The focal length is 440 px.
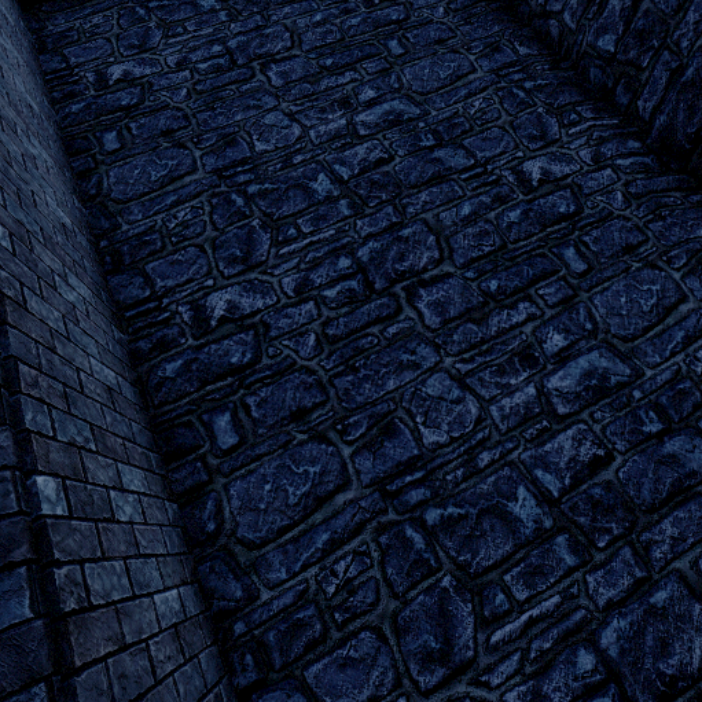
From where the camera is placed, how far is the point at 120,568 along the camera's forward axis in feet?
7.04

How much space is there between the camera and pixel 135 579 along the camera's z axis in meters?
2.24

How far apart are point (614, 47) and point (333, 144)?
10.8 feet

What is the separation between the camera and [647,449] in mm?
3405

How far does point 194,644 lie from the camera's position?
2561mm

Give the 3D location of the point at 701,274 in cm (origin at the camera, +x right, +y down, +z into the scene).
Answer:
(330, -73, 403)

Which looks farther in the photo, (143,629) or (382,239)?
(382,239)

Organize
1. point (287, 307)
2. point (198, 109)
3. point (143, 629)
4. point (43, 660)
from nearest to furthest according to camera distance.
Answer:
point (43, 660)
point (143, 629)
point (287, 307)
point (198, 109)

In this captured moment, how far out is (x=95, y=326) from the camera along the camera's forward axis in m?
3.22

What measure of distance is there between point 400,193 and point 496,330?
1.73 metres

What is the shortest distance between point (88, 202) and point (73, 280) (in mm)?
1671

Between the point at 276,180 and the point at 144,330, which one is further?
the point at 276,180

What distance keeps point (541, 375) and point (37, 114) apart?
517cm

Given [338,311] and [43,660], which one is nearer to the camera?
[43,660]

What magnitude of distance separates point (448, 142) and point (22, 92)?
408 cm

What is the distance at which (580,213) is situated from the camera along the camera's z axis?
4.31m

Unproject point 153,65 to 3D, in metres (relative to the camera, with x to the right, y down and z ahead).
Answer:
(-2.35, -3.41, 5.21)

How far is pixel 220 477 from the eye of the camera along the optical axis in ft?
11.0

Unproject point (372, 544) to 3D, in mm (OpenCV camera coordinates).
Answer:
(160, 1372, 3161)

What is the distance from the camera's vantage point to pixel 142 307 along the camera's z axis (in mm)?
3926

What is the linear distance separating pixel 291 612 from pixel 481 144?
4.69 metres

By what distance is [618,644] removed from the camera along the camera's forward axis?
9.56 ft

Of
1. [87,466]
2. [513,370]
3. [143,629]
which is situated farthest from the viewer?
[513,370]
